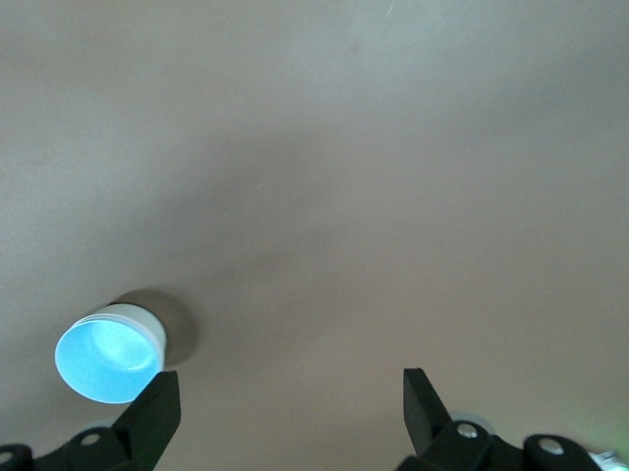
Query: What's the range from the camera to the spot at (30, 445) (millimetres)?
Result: 568 millimetres
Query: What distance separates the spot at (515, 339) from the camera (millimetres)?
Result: 527 millimetres
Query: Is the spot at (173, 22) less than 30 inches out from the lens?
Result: yes
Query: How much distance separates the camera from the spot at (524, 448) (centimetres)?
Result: 9.7 centimetres
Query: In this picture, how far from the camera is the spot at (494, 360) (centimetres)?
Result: 53.9 centimetres
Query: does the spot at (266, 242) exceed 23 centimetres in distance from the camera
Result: yes
